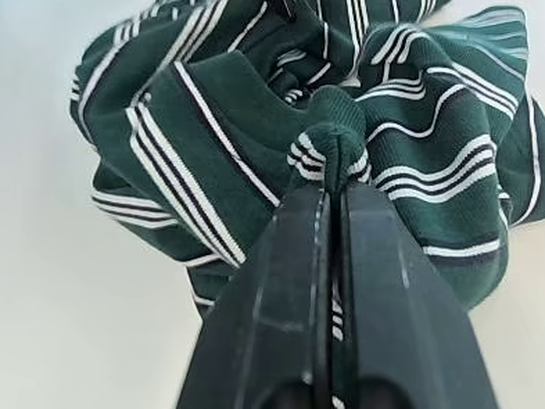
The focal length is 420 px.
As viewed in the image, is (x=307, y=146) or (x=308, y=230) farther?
(x=307, y=146)

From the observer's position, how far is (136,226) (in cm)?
15.4

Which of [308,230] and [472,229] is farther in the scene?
[472,229]

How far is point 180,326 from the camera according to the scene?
0.171 m

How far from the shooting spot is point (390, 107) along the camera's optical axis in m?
0.127

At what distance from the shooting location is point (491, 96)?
0.134m

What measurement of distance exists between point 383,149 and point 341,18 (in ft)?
0.322

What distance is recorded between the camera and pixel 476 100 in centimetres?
11.6

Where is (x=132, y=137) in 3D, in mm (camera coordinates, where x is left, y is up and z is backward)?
(42, 20, -133)

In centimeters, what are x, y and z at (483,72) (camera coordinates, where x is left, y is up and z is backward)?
(-7.4, 4.6, -13.8)

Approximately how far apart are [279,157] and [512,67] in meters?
0.097

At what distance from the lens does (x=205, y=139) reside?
12.7 centimetres

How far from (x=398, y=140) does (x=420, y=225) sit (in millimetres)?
27

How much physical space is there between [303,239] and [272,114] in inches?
2.47

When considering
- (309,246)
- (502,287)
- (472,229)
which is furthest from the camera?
(502,287)

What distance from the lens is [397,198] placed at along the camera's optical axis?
0.370 feet

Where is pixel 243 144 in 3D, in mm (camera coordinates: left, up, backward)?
(8, 18, -124)

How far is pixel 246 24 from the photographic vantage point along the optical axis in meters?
0.170

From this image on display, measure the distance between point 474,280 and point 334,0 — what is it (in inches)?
5.73

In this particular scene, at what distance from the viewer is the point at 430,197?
11.2 centimetres

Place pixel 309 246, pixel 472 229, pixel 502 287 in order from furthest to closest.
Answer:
pixel 502 287
pixel 472 229
pixel 309 246

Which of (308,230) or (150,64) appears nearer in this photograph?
(308,230)

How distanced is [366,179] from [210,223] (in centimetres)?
4.7
